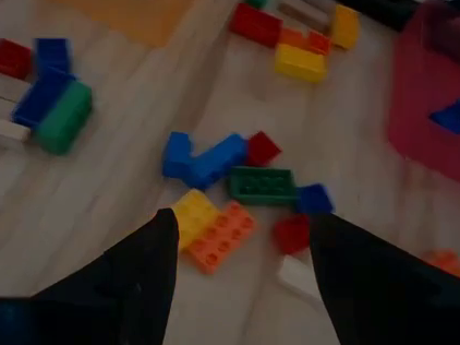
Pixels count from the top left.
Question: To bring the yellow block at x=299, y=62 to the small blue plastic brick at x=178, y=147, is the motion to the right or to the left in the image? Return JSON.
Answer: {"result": "left"}

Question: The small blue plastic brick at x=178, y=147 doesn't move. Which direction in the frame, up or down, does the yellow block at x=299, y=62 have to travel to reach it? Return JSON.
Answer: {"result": "down"}

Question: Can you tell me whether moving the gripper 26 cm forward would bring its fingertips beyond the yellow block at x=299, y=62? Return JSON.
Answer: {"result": false}

